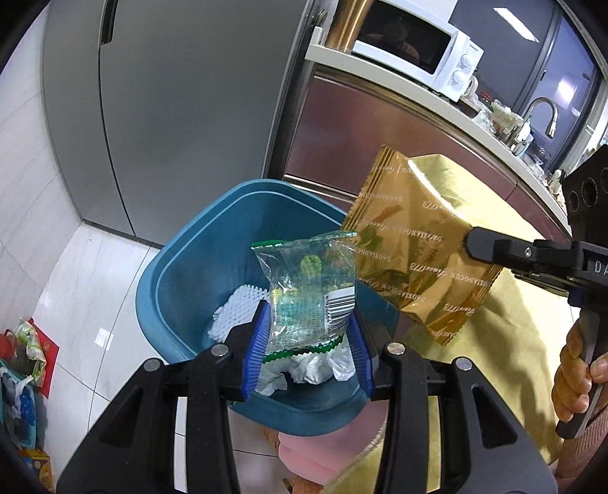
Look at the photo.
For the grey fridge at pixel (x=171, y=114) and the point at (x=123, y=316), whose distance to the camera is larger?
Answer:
The point at (x=123, y=316).
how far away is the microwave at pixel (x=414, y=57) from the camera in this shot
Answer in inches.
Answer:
18.7 in.
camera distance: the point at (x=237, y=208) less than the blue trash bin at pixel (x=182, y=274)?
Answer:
No.
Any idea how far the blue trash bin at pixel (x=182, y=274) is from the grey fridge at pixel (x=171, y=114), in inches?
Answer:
17.3 in.
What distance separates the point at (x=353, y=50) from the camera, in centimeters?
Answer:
49.7 cm.
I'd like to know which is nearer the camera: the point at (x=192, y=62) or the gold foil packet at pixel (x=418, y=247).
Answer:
The gold foil packet at pixel (x=418, y=247).
